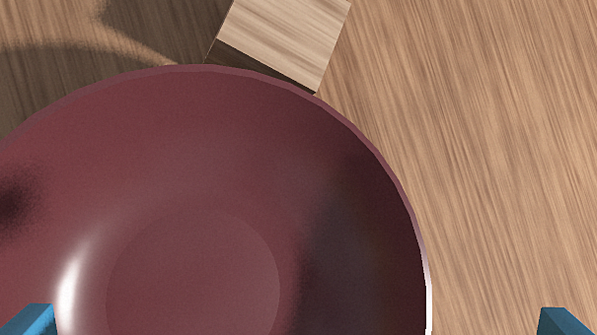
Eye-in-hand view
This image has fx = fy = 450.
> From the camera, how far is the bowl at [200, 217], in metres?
Its depth is about 0.214 metres.
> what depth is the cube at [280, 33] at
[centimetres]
Close to 19.3 centimetres.
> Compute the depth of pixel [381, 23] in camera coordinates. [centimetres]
Its depth is about 27.2 centimetres.
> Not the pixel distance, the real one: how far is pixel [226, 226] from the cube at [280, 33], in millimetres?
94 millimetres or so.
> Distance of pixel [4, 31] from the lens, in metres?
Pixel [4, 31] sits about 0.196 metres away.
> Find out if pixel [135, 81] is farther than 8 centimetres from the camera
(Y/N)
Y.
